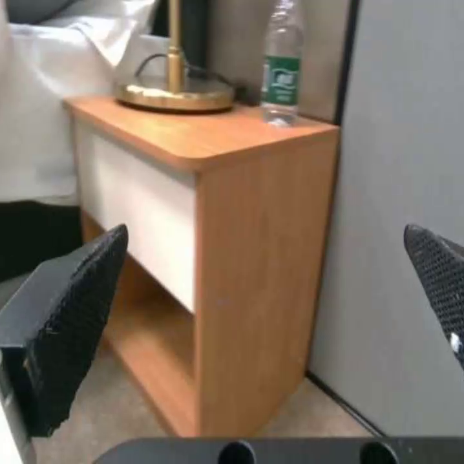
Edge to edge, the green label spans 2.2 inches.
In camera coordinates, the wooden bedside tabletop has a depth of 17.0 inches.
